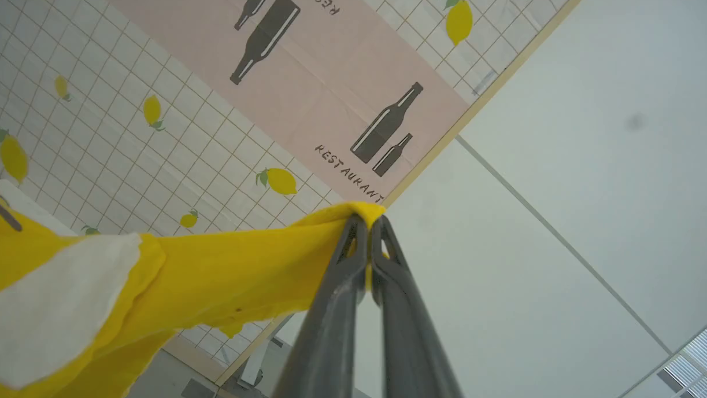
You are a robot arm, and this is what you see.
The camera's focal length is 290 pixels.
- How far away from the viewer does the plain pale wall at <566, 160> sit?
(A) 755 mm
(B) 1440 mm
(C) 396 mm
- A
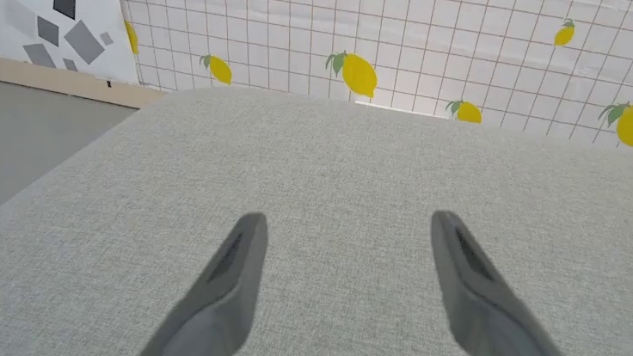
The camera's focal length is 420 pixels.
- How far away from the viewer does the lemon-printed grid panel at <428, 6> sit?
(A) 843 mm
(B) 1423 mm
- A
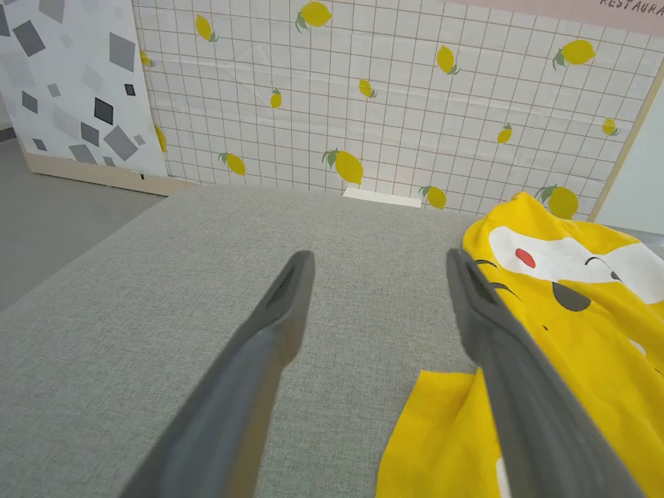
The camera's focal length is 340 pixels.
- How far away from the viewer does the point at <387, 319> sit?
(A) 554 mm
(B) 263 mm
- B
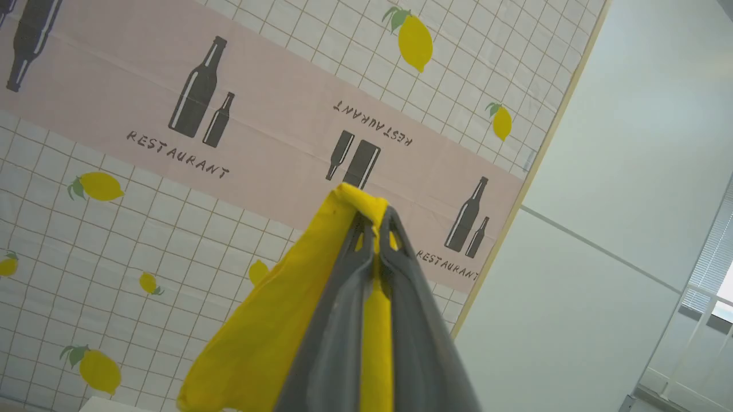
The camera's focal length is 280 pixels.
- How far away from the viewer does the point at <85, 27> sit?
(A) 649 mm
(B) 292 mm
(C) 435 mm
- C
